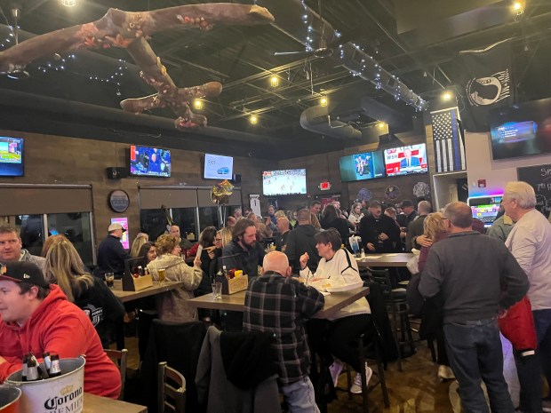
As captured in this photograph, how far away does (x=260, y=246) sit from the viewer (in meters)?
4.67

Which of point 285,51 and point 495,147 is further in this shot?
point 285,51

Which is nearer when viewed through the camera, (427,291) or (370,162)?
(427,291)

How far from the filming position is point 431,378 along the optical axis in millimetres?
3625

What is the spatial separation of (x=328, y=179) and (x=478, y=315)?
10696mm

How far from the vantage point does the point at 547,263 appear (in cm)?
277

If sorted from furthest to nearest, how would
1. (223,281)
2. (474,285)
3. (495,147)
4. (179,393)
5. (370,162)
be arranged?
(370,162) > (495,147) > (223,281) > (474,285) > (179,393)

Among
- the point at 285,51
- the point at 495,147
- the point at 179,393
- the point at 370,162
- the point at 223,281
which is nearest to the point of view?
the point at 179,393

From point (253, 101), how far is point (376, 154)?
414 centimetres

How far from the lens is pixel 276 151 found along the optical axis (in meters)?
13.8

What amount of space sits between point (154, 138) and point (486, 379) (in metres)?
8.74

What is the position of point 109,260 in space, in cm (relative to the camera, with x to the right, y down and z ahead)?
(-233, 76, 568)

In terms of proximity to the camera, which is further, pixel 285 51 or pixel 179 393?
pixel 285 51

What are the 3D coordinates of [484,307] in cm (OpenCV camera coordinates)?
(131, 63, 252)

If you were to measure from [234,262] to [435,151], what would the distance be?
23.5ft

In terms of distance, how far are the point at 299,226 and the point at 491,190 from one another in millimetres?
3326

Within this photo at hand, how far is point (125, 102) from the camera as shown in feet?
16.9

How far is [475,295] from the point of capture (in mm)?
2516

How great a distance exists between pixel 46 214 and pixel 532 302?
298 inches

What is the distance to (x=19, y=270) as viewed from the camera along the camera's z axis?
1746 mm

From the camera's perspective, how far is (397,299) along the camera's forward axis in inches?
173

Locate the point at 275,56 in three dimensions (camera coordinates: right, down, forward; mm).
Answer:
(9, -2922, 7840)

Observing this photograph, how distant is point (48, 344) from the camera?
1.63 meters
